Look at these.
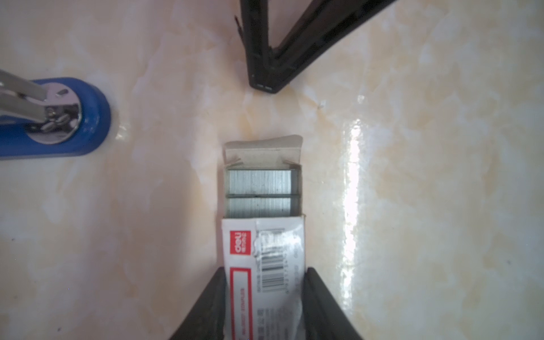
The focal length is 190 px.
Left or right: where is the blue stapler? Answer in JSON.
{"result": "left"}
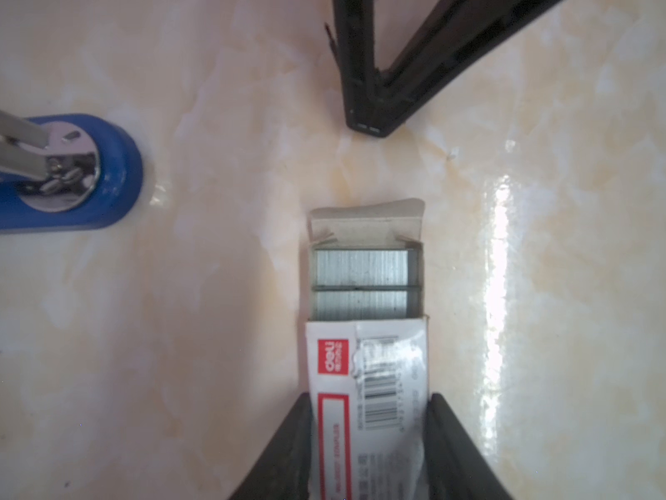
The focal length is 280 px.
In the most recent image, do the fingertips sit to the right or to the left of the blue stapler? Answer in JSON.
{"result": "right"}
